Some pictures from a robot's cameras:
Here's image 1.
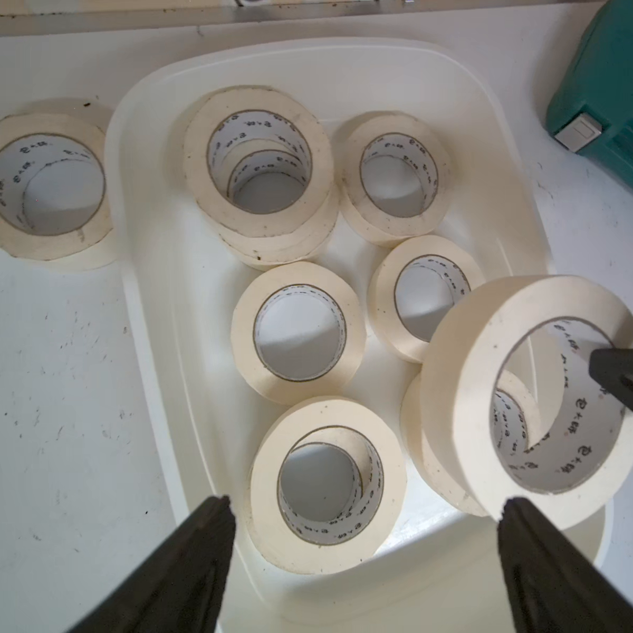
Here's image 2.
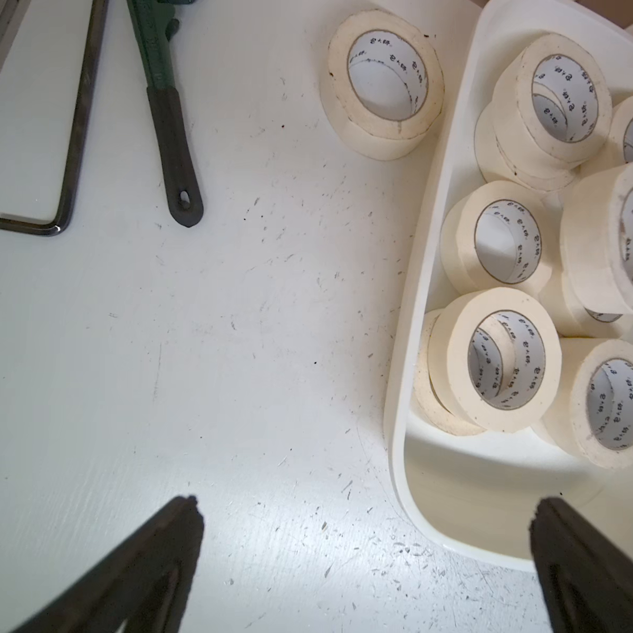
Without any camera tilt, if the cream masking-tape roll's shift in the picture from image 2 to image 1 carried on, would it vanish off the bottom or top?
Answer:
bottom
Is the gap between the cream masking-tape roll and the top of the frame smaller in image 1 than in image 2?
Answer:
no
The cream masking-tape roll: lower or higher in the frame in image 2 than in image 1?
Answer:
higher
